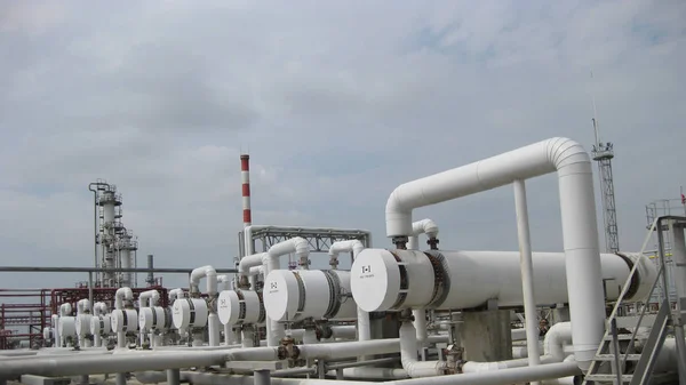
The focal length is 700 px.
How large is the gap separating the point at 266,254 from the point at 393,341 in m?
6.01

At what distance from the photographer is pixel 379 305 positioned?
11.0m

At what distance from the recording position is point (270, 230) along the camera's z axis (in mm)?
24812

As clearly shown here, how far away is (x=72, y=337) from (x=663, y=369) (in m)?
27.7

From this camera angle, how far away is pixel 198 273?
23.2 metres

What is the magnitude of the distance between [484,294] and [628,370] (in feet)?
10.4

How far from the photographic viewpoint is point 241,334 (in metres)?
21.2

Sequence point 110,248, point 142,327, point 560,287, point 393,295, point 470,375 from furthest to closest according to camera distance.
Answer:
1. point 110,248
2. point 142,327
3. point 560,287
4. point 393,295
5. point 470,375

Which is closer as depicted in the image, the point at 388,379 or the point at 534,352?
the point at 534,352

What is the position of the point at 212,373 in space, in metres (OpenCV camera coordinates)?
(-2.08, 2.87, 11.19)

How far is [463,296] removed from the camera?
37.2 feet

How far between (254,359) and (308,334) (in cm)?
545

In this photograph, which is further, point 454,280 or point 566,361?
point 454,280

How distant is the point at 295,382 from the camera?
8930 millimetres

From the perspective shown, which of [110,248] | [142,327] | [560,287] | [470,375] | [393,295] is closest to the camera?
[470,375]

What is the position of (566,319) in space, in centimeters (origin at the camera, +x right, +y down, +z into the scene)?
(446, 253, 1408)

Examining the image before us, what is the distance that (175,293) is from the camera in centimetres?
2728

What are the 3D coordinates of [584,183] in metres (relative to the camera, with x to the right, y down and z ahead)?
(3.18, -0.12, 9.27)

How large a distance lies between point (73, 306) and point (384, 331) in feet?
86.6

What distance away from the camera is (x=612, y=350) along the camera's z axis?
867 centimetres

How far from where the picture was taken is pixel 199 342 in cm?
2306

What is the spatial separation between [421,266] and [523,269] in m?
1.67
